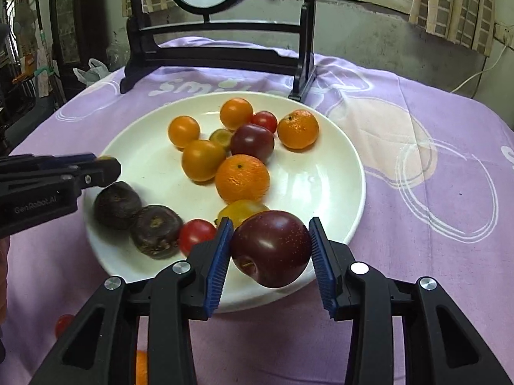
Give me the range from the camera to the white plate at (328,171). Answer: 22.2 centimetres
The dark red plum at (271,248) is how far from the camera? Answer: 9.6 centimetres
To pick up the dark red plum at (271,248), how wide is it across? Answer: 3.7 centimetres
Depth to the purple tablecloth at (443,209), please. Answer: 18.9 centimetres
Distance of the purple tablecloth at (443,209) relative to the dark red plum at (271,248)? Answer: 19.6 centimetres
